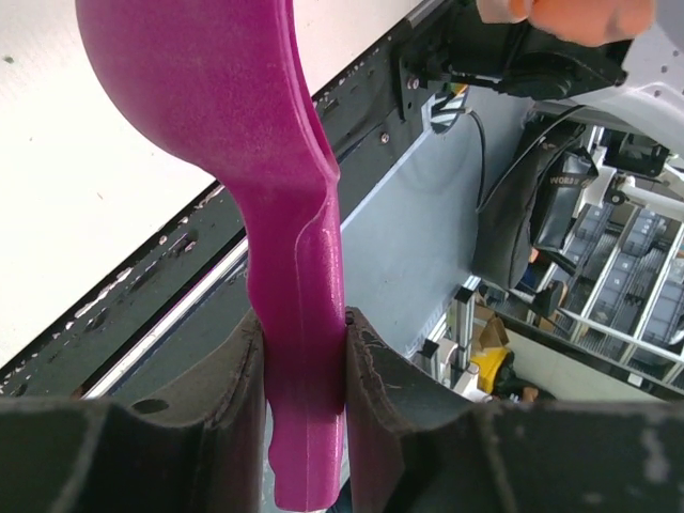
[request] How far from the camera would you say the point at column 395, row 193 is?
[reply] 19 inches
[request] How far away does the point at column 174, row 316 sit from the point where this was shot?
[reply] 12 inches
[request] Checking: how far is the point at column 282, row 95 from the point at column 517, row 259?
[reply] 29 inches
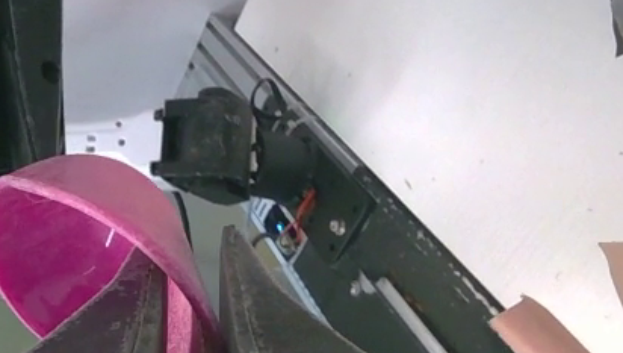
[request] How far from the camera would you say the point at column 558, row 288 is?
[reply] 17 inches
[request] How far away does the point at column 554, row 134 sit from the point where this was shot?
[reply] 17 inches
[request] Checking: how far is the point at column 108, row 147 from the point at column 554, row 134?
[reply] 13 inches
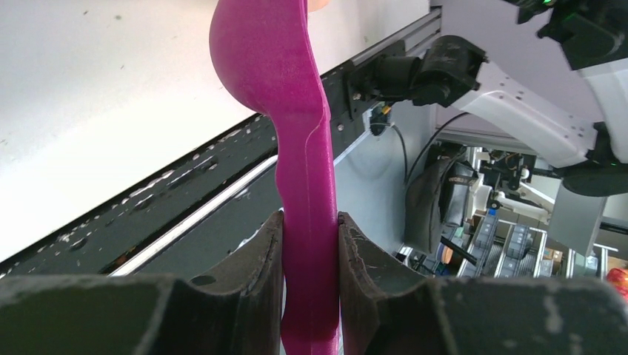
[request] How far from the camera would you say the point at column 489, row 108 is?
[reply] 17 inches
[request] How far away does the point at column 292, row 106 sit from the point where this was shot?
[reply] 5 inches
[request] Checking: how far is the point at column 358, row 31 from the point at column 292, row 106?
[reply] 16 inches
